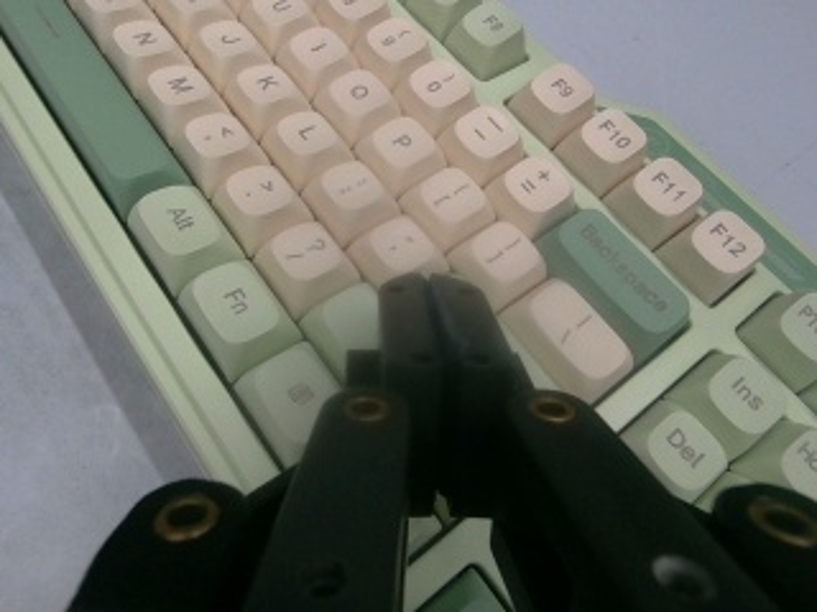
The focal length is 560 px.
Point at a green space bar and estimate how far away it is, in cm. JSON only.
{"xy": [131, 161], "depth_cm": 12.5}
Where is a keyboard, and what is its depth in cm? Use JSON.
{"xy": [284, 149], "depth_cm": 13.3}
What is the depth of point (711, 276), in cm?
13.0
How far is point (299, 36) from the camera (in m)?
0.150
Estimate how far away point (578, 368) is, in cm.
11.6
